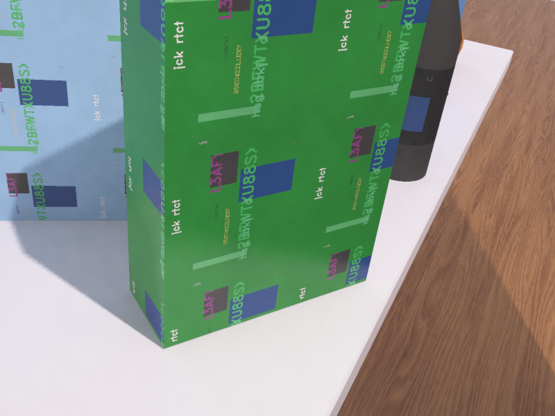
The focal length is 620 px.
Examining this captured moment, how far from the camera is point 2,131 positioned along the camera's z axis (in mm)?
450

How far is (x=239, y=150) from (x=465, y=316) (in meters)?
1.35

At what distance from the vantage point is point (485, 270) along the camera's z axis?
5.690 feet

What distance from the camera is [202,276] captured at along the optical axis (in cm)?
38.0

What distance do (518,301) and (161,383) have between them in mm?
1450

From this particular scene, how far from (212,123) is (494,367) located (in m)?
1.29

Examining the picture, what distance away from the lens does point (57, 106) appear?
446mm

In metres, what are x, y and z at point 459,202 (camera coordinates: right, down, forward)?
(0.592, -0.017, 2.026)

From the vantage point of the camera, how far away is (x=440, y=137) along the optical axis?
2.306 ft

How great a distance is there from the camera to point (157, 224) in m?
0.35

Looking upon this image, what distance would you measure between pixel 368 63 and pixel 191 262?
0.15 m

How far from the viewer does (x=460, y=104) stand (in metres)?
0.79

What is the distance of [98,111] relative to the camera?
0.45m

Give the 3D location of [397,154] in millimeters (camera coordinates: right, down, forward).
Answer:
(114, -51, 596)

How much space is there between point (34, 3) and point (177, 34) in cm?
16.9

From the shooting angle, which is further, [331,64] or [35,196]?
[35,196]

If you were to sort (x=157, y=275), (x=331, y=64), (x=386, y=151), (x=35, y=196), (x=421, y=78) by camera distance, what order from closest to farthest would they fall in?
(x=331, y=64), (x=157, y=275), (x=386, y=151), (x=35, y=196), (x=421, y=78)

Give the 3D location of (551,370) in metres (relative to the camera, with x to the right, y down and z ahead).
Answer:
(0.631, 0.375, 1.436)

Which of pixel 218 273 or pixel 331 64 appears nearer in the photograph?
pixel 331 64

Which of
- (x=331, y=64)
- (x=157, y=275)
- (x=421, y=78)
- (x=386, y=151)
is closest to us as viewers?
(x=331, y=64)

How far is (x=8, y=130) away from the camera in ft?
1.48

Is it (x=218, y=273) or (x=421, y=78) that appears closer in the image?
(x=218, y=273)

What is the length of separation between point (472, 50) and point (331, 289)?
2.183 ft
